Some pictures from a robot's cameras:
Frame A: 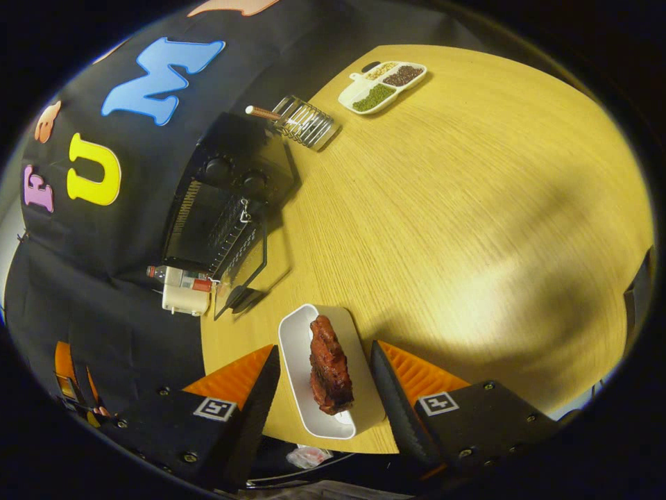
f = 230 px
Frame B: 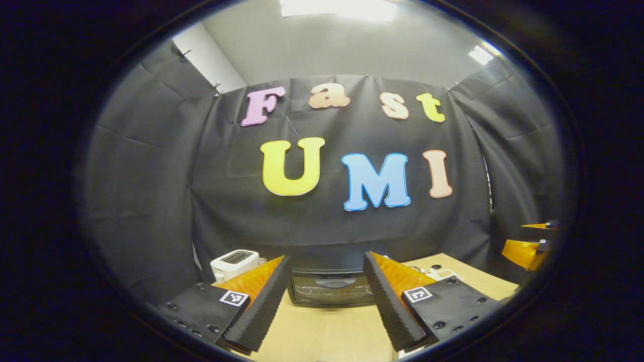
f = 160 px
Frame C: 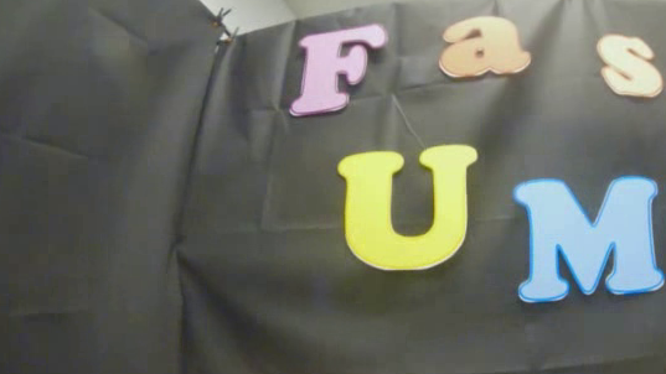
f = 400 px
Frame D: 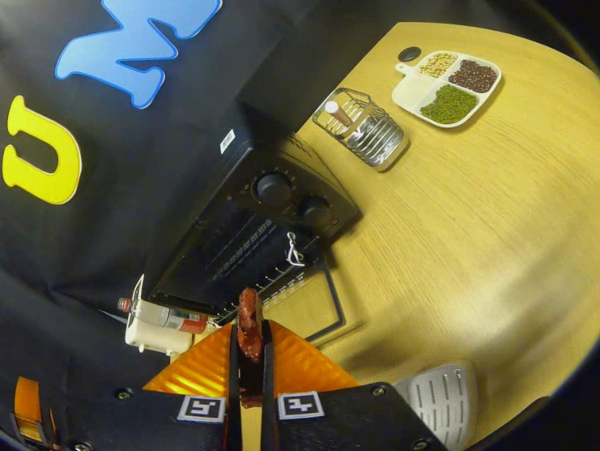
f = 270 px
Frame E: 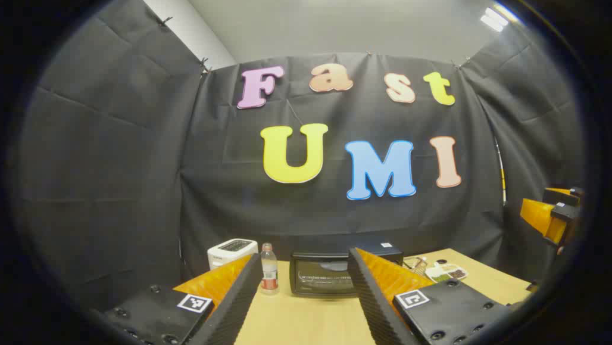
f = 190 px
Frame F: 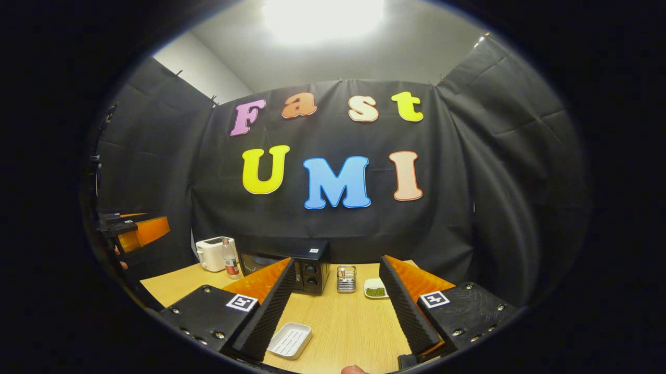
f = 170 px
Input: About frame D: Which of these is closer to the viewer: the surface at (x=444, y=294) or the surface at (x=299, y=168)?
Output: the surface at (x=444, y=294)
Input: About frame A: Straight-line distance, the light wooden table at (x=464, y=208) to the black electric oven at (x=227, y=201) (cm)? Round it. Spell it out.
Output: forty-eight centimetres
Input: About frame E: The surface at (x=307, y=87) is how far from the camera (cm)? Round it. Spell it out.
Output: one hundred eight centimetres
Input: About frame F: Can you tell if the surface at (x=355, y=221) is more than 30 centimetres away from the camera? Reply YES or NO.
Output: YES
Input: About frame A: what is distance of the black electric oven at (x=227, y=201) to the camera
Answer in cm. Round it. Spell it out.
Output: forty-seven centimetres
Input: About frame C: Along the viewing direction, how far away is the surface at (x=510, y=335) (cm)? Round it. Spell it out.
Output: seventy-eight centimetres
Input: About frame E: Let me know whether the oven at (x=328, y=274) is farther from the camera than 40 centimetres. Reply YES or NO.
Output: YES
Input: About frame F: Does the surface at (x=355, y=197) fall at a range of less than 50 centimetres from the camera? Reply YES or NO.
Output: NO
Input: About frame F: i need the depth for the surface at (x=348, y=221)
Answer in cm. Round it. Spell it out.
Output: eighty-one centimetres
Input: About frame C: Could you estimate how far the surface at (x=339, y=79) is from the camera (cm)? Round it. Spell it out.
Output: one hundred twenty-four centimetres
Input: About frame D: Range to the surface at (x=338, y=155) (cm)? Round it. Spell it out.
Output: forty-three centimetres
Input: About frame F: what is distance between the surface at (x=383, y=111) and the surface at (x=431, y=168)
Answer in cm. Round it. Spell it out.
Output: forty-eight centimetres
